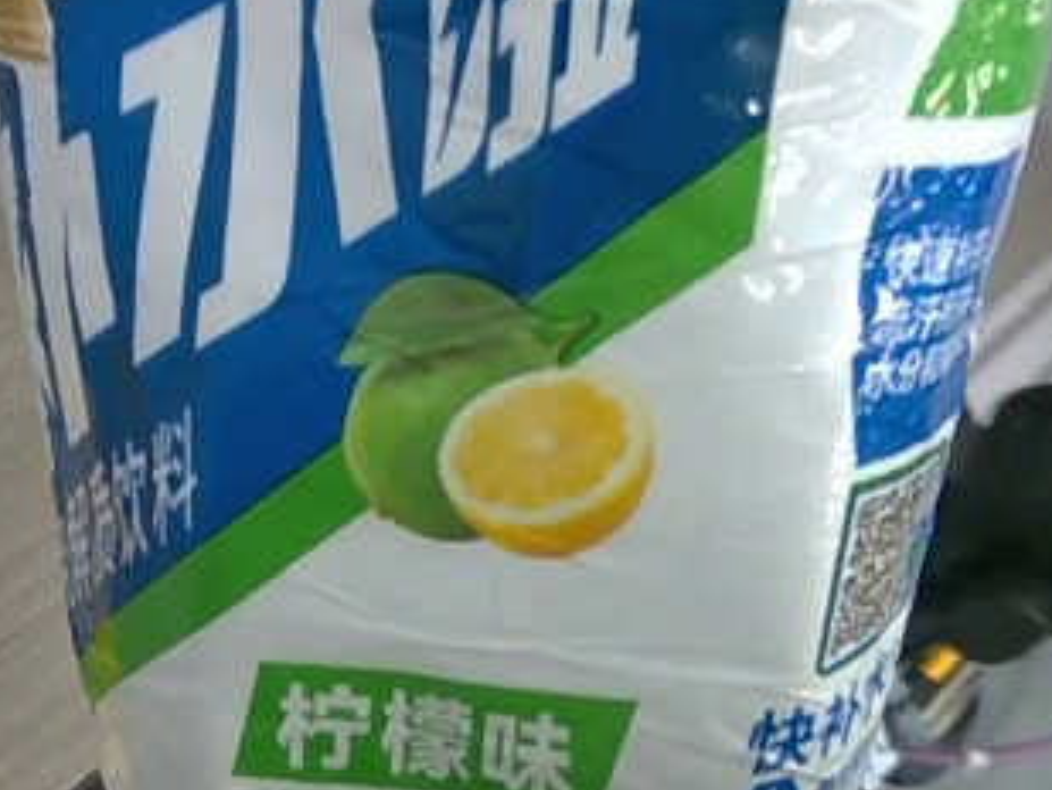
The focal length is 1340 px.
<question>Which side should I shove the blue-white label @ 937,212 from, right or left, so it slides out of the frame across the closer side edge?</question>
<answer>left</answer>
<question>If a hand at the photo's centre retreats from the blue-white label @ 937,212, does it go right or left?</question>
<answer>left</answer>
